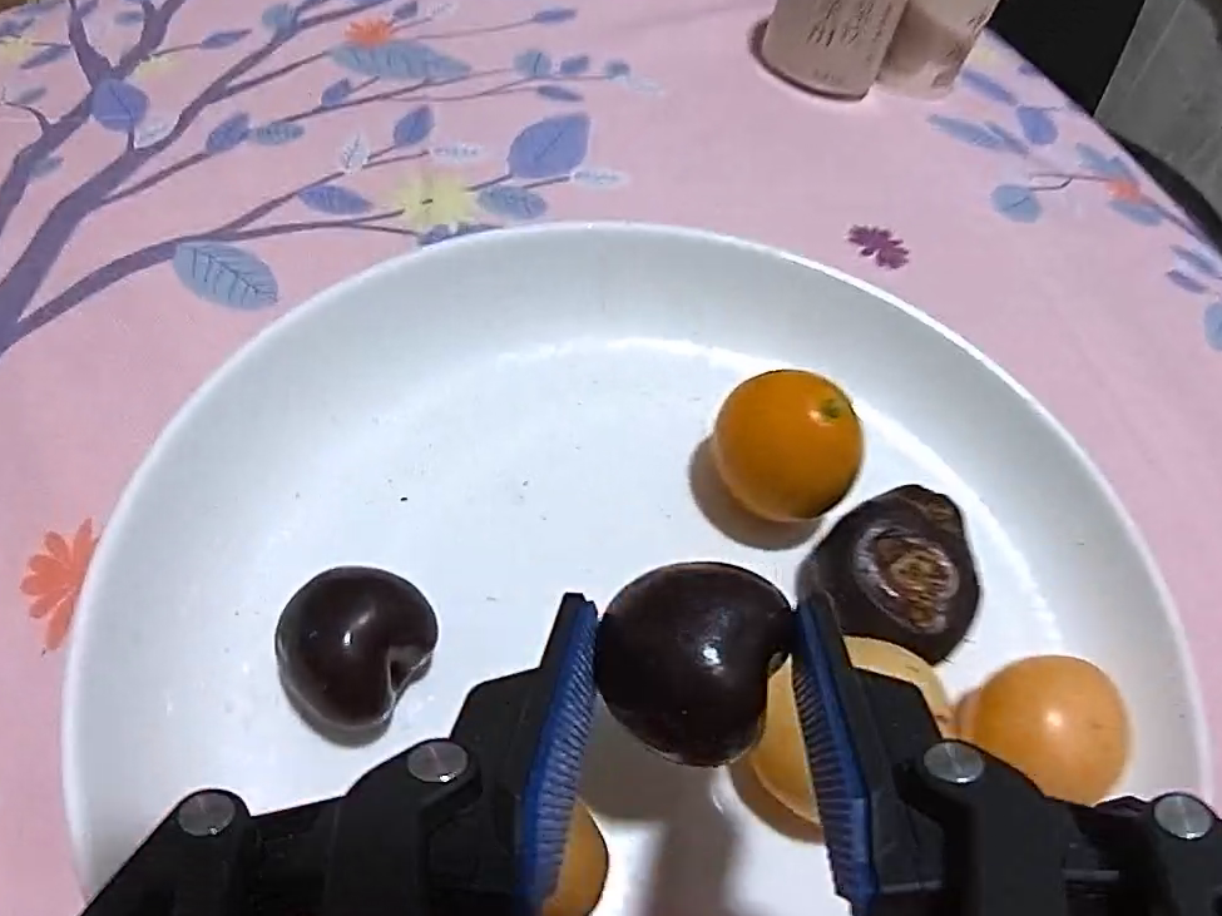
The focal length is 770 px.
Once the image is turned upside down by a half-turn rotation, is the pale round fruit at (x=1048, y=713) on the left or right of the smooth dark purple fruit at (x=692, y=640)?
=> left
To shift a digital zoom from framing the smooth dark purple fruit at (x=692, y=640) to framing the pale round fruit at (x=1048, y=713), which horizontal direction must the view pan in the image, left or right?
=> right
